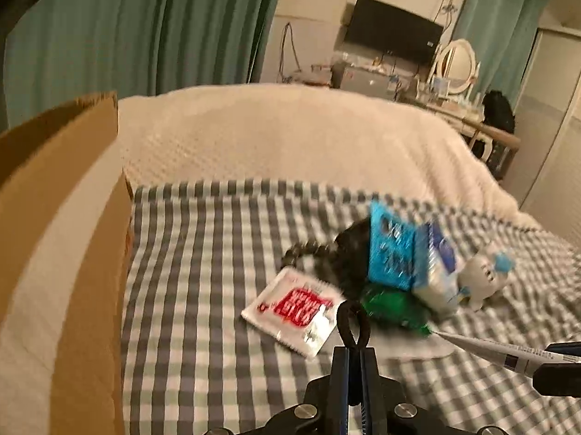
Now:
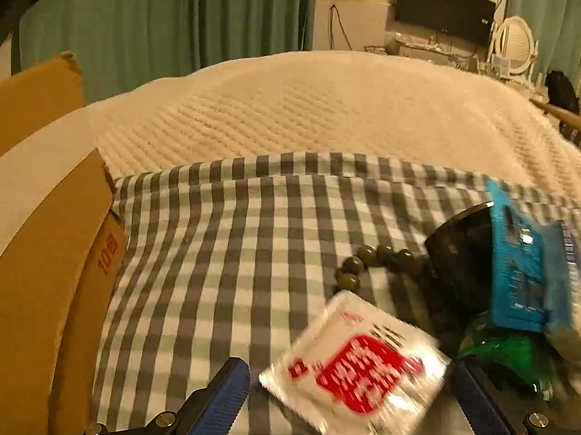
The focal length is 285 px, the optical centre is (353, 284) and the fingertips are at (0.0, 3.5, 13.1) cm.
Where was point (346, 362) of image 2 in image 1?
[289, 301]
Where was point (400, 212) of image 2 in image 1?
[323, 221]
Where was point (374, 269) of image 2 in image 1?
[305, 256]
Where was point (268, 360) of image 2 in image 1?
[244, 305]
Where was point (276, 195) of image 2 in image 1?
[242, 209]
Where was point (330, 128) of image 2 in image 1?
[279, 156]
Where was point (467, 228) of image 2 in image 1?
[364, 230]
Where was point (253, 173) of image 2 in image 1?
[225, 192]
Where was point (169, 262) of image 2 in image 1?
[172, 251]
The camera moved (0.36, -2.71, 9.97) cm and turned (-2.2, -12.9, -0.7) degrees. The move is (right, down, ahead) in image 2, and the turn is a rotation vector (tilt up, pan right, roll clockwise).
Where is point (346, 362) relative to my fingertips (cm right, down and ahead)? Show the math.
Match in image 1: (289, 301)
Lens distortion: small
Corrected for the turn = (289, 301) rotated by (2.2, 12.9, 0.7) degrees = (354, 289)
Parallax in y = 289 − 362 = -73 px
Pixels from centre = 289 − 284 = 5 px
Depth = (focal length × move down − pixels from centre × move ahead) / parallax = (285 × (-2.71) − 5 × 9.97) / (-73) = (-772.35 − 49.85) / (-73) = -822.2 / (-73) = 11.3 cm
Right of the camera = (x − centre x) × depth / focal length = (346 − 353) × 11.3 / 285 = -0.3 cm
Down from the camera = (y − centre y) × depth / focal length = (362 − 284) × 11.3 / 285 = 3.1 cm
From the fingertips = (right, down, depth) − fingertips = (-0.3, 3.1, 11.3) − (0.0, 3.5, 13.1) = (-0.3, -0.4, -1.8) cm
Between the fingers? yes
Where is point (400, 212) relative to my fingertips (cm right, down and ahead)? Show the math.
Match in image 1: (323, 221)
Lens distortion: too large to triangulate
Depth ≈ 19.3 cm
Right of the camera ≈ 3.3 cm
Down from the camera ≈ -5.1 cm
From the fingertips = (right, down, depth) − fingertips = (3.3, -5.1, 19.3) − (0.0, 3.5, 13.1) = (3.3, -8.6, 6.2) cm
Between the fingers? no
